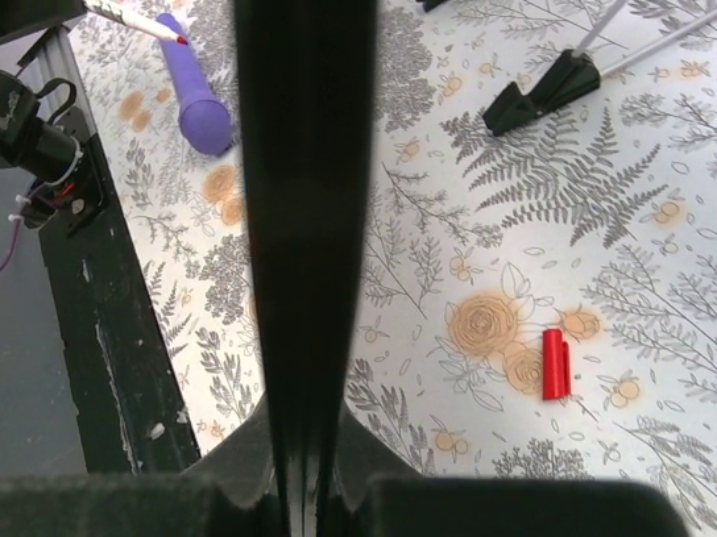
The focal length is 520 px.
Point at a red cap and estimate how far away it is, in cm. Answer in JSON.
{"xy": [556, 349], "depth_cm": 29.7}
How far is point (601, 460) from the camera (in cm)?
27.8
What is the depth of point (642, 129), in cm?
31.7
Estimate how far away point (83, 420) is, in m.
0.493
